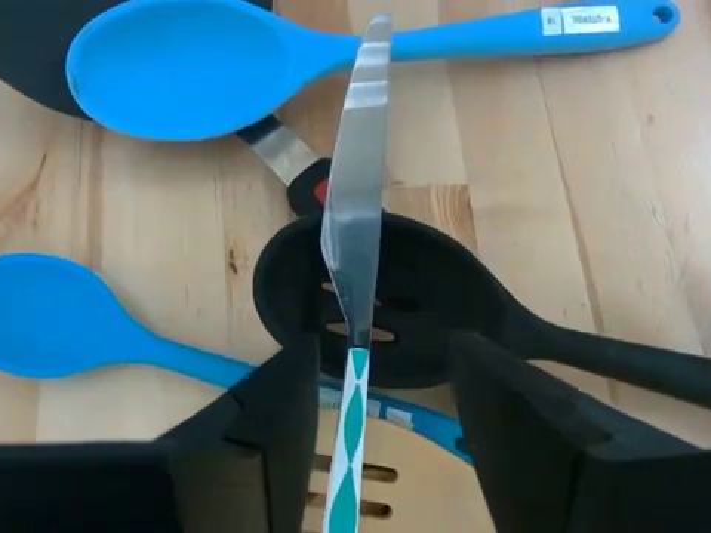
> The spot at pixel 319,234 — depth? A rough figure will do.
15 cm.
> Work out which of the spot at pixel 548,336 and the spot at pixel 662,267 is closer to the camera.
The spot at pixel 548,336.
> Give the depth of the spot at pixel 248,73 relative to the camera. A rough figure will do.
19 cm.
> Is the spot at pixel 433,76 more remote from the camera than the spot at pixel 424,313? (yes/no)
Yes.
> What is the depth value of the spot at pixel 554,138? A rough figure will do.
22 cm.
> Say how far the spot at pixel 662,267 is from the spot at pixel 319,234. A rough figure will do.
15 cm.
